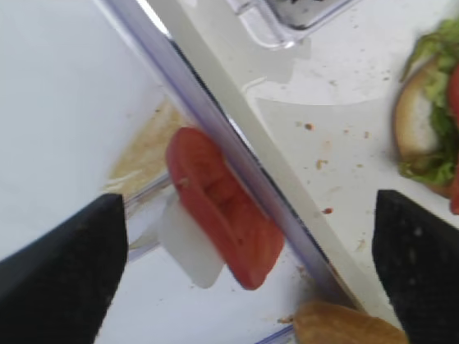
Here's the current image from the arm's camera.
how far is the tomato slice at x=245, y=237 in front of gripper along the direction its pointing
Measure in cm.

4.8cm

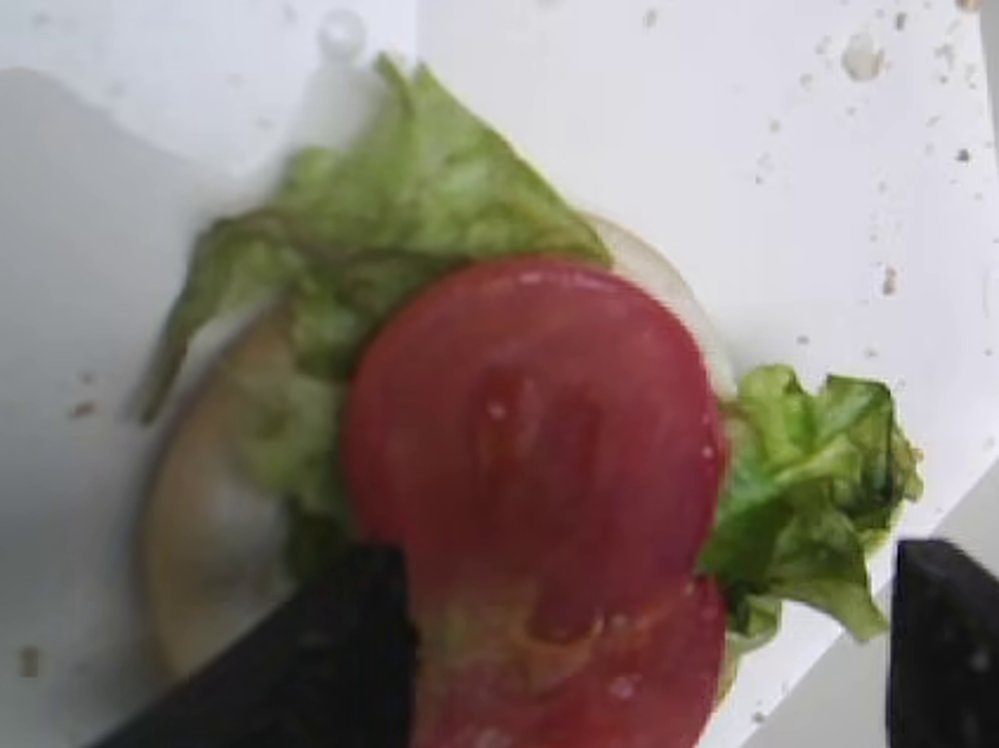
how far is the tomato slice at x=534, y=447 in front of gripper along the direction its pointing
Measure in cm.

1.9cm

